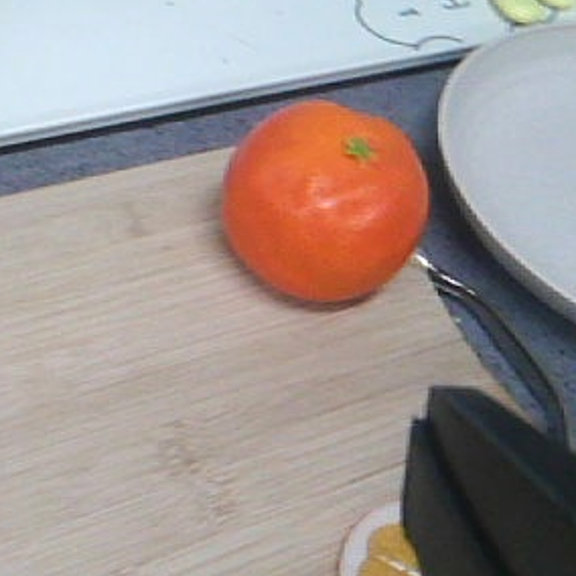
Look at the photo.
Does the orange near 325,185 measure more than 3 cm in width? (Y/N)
Y
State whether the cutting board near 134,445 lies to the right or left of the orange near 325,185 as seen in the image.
left
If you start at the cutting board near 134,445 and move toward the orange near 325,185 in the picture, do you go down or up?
up
